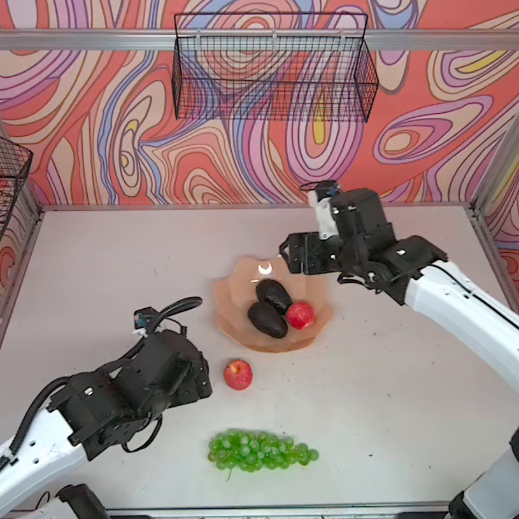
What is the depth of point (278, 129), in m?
1.113
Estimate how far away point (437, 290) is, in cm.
54.4
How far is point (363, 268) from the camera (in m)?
0.610
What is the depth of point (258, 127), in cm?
110.8
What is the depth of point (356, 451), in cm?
84.1
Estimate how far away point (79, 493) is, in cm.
67.2
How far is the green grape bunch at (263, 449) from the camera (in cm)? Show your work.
Actual size ≈ 19.5 cm
Edge pixels: (209, 449), (317, 449)
Size in pixels = 317 − 209 = 108 px
Focal length ≈ 470 px
Distance = focal length × actual size / size in pixels = 470 × 19.5 / 108 = 84.9 cm
